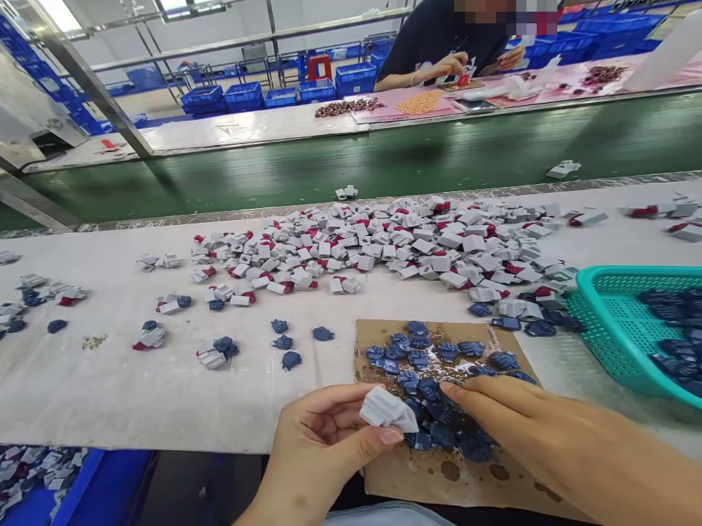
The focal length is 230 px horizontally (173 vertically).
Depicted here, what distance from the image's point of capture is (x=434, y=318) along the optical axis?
0.961ft

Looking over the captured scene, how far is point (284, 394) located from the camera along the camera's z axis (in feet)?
0.712

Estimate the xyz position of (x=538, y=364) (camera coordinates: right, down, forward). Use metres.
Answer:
(0.174, 0.131, 0.272)

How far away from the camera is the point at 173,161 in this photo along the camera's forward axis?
12.558 ft

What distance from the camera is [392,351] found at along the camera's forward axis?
0.247 meters

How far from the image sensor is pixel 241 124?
774mm

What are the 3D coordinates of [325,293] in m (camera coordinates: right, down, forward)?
(-0.035, 0.055, 0.305)

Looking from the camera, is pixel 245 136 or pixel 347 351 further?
pixel 245 136

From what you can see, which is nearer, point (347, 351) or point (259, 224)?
point (347, 351)

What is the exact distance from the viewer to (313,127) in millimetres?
714

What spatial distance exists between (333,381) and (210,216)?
41.5cm

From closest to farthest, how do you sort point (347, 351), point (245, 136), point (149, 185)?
point (347, 351) < point (245, 136) < point (149, 185)

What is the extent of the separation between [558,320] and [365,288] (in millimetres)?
193

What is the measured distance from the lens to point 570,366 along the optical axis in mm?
276

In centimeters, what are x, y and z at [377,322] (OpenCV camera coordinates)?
(2.7, 9.2, 28.0)

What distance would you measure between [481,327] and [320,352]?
177mm

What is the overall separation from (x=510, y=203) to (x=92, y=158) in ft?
3.851

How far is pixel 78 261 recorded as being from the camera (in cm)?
30.6

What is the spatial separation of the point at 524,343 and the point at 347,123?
2.685ft

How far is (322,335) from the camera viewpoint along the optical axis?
0.257 meters

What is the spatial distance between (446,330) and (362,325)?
88 mm

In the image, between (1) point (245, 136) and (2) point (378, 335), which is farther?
(1) point (245, 136)

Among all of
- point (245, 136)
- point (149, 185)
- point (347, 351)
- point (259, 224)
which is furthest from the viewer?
point (149, 185)
